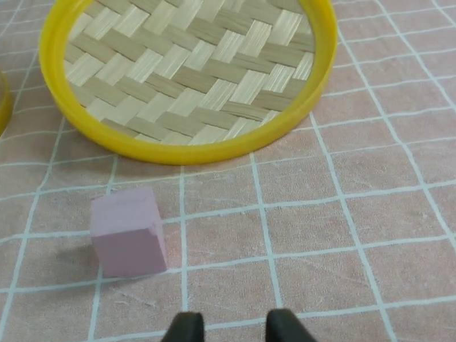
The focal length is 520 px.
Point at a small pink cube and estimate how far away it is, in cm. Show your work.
Location: (127, 234)
Endpoints: (120, 190), (133, 276)
Size in the image = sqrt((133 - 120)^2 + (276 - 190)^2) = 87 px
Physical size: about 4.7 cm
Depth = focal length * physical size / size in the image = 520 * 4.7 / 87 = 28.1 cm
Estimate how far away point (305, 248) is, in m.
0.282
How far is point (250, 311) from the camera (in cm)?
25.7
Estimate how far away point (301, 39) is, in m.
0.387
